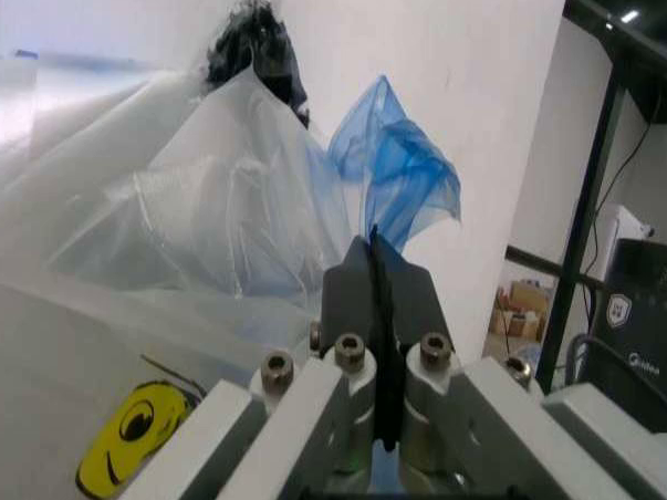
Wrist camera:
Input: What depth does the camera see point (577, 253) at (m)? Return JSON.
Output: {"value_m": 1.261}
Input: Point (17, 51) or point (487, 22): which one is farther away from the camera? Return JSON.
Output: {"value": "point (487, 22)"}
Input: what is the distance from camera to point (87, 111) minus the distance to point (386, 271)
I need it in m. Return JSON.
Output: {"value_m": 0.102}
